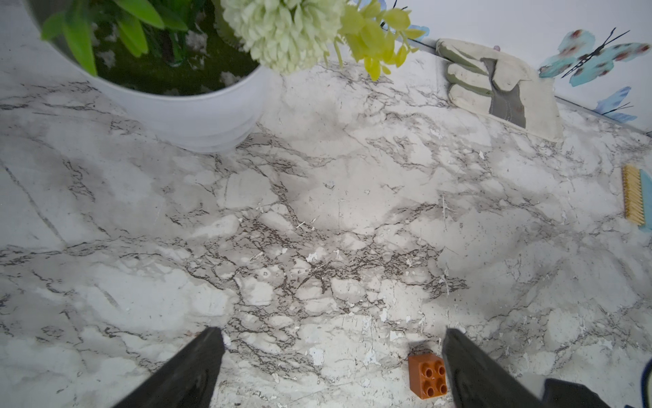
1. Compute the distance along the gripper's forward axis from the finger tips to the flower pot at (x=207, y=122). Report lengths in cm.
9.7 centimetres
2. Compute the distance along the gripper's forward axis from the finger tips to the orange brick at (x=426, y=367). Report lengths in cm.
7.9 centimetres
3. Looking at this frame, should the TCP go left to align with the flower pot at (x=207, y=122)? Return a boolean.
true
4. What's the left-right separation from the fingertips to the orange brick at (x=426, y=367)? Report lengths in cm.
10.1 centimetres to the right
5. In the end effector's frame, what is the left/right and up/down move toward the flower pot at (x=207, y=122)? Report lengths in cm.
8.1 centimetres to the left / 6.7 centimetres up
